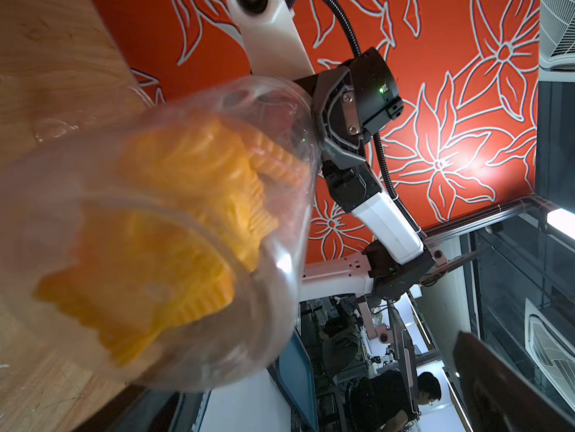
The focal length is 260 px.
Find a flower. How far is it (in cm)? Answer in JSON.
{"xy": [507, 43], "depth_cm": 63.7}
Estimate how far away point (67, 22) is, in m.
0.407
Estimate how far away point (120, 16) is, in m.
0.557
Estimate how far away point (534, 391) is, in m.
0.064
